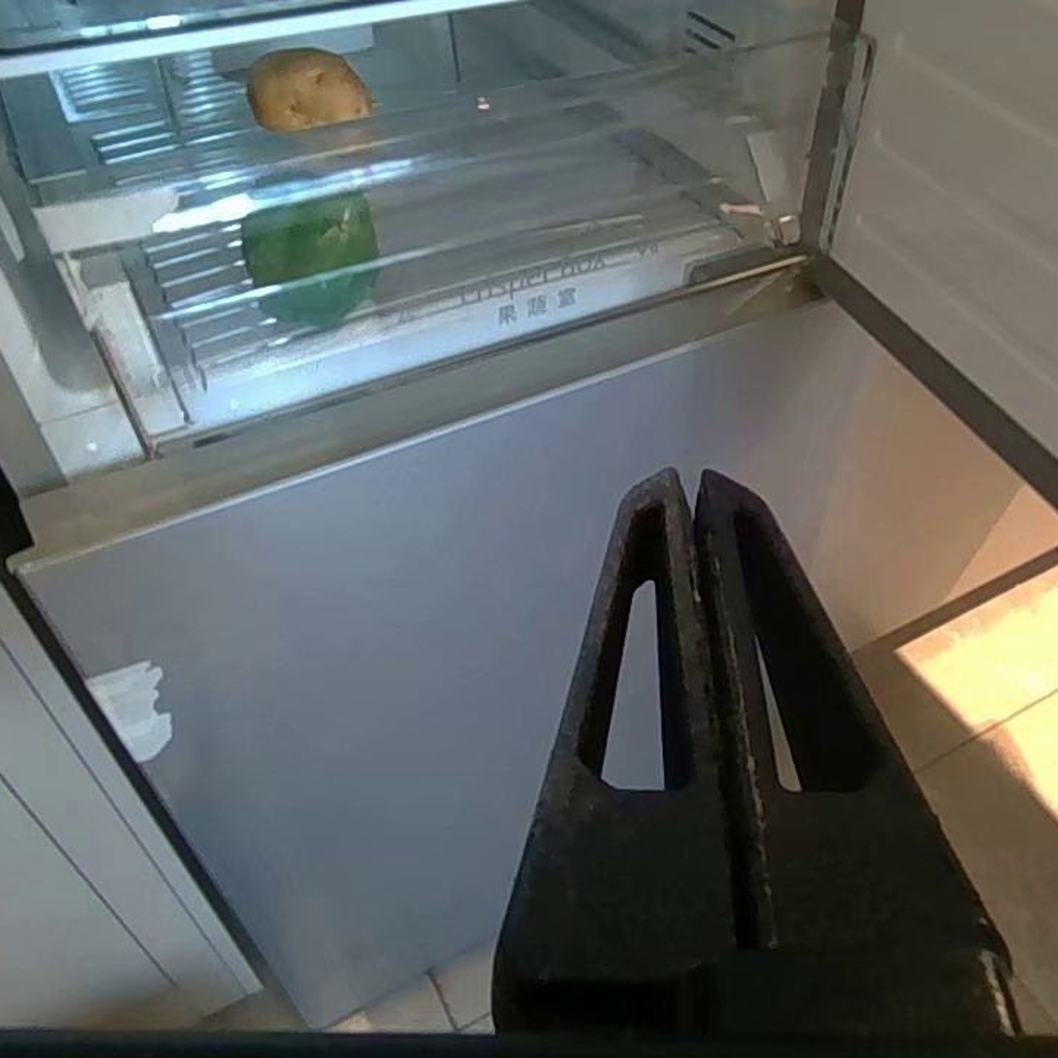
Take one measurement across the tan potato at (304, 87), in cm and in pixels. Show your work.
Physical size ~ 6.4 cm
Endpoints: (247, 98), (360, 78)
Size in the image = sqrt((360 - 247)**2 + (98 - 78)**2) = 115 px
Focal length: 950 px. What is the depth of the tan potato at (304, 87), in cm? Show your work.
Depth = focal length * physical size / size in the image = 950 * 6.4 / 115 = 52.9 cm
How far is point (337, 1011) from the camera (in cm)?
102.5
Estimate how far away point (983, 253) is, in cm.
56.0
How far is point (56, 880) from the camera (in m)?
0.77
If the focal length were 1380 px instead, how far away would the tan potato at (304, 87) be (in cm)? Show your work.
Depth = focal length * physical size / size in the image = 1380 * 6.4 / 115 = 76.8 cm
